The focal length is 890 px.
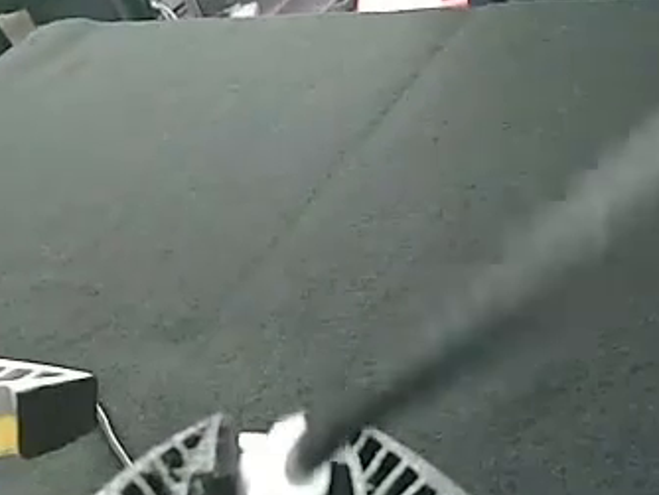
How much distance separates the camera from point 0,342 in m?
0.412

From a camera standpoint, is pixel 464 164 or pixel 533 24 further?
pixel 533 24

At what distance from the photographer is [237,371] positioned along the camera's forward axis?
338mm

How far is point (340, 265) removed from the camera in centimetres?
36.7

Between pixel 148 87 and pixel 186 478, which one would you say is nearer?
pixel 186 478

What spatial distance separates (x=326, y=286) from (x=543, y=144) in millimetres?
112

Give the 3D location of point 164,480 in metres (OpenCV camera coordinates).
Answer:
(-0.021, 0.029, 0.111)

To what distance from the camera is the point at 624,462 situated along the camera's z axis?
0.249 meters

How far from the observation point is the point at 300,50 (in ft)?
1.793

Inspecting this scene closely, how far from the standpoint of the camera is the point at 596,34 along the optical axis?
439 mm

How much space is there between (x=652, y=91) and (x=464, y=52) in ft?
0.373

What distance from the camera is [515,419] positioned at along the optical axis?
0.274 m

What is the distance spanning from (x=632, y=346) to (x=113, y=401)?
19.6 centimetres

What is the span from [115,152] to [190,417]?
242 mm

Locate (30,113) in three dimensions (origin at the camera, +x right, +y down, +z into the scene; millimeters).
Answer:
(-203, -91, 621)

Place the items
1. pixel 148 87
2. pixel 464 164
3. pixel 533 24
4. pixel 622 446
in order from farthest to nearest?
1. pixel 148 87
2. pixel 533 24
3. pixel 464 164
4. pixel 622 446

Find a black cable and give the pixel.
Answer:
[543, 249]

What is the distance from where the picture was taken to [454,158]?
1.307 ft
